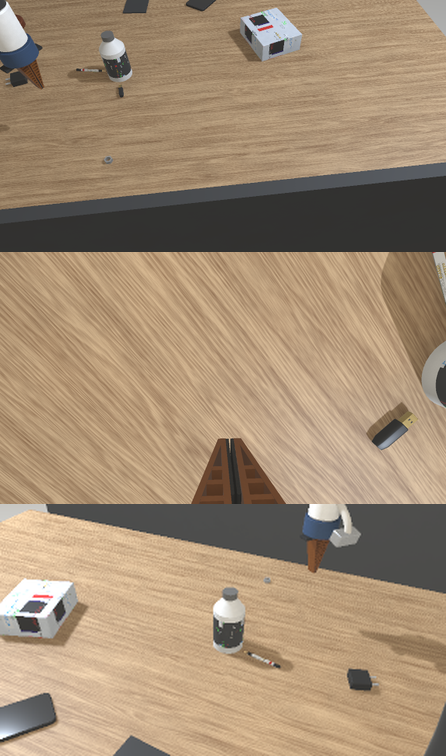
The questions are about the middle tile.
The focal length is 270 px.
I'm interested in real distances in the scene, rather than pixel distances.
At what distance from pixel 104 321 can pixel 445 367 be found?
0.861 feet

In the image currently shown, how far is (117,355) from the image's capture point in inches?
8.28

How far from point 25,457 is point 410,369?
335mm

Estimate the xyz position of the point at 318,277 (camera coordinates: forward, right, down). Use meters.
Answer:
(0.202, 0.072, -0.076)

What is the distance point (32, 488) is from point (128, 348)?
0.518 ft

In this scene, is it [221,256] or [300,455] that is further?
[300,455]

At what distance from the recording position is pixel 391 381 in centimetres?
22.8

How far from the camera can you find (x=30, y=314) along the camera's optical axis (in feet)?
0.652

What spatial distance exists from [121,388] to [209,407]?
73 mm

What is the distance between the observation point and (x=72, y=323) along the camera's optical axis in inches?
7.96

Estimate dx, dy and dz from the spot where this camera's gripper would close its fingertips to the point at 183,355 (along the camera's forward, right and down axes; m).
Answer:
(0.114, -0.034, -0.048)

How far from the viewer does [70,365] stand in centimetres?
21.1

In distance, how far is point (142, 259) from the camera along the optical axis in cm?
19.2

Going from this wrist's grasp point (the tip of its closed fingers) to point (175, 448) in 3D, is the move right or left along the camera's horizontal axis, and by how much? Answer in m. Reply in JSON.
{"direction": "left", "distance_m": 0.044}

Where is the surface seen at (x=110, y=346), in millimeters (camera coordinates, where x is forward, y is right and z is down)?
(208, -88, -25)

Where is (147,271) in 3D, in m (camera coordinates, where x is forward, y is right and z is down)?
(0.195, -0.055, -0.078)

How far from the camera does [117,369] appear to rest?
213 mm

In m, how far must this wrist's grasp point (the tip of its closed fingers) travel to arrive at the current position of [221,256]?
0.152

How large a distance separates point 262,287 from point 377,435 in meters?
0.164

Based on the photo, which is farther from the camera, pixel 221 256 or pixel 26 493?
pixel 26 493

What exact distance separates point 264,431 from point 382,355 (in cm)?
11.7

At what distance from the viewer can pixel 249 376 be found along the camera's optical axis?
0.723 feet

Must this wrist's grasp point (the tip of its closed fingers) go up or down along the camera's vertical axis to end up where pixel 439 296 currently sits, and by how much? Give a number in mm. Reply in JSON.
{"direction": "up", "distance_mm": 94}

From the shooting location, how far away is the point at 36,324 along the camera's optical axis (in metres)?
0.201

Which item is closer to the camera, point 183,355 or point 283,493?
point 183,355
